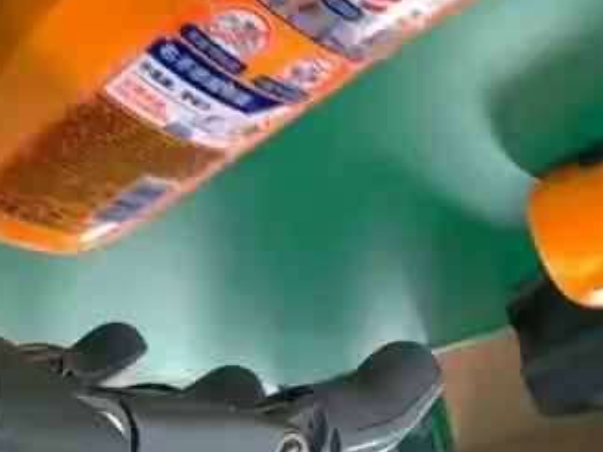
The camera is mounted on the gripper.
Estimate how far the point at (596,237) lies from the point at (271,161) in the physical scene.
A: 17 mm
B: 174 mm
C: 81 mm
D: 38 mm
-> B
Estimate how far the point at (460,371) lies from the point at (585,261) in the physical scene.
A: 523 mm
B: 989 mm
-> A
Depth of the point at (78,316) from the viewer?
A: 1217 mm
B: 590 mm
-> B
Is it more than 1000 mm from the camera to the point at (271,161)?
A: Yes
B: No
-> B
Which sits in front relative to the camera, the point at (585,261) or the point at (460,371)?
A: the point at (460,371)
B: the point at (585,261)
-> B
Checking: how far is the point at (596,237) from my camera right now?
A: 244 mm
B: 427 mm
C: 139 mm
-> B
